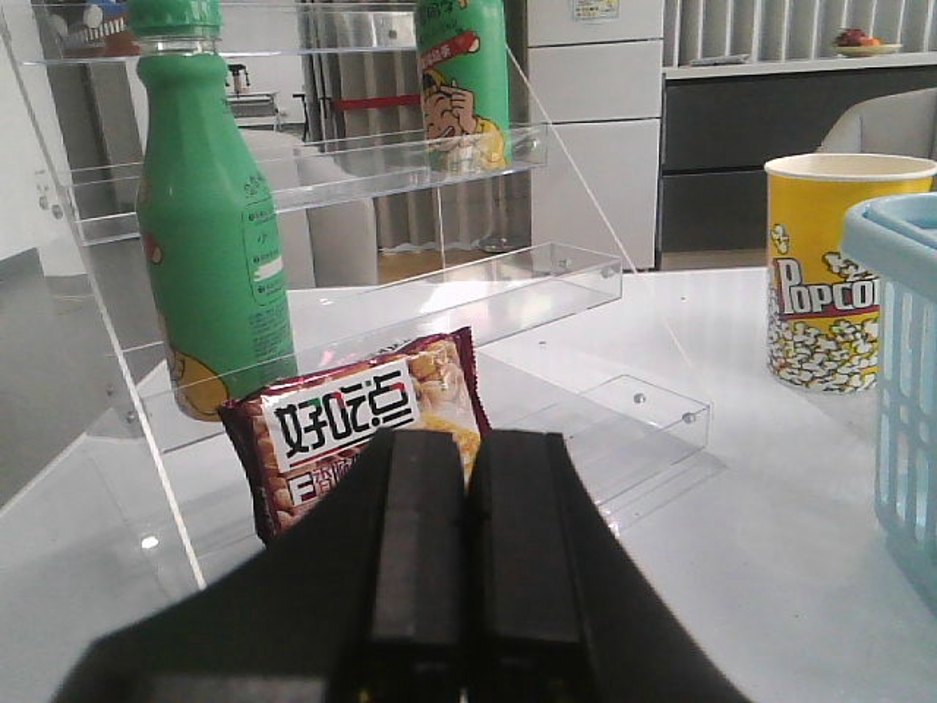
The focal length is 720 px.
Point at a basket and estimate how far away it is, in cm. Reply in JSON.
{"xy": [889, 235], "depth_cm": 32.2}
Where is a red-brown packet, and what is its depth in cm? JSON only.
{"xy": [297, 432], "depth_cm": 34.3}
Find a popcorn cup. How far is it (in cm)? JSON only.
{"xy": [822, 293], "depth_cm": 55.2}
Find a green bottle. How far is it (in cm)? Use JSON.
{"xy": [207, 216], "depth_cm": 34.1}
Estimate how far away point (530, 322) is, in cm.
48.6
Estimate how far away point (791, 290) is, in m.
0.569
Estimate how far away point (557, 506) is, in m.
0.093
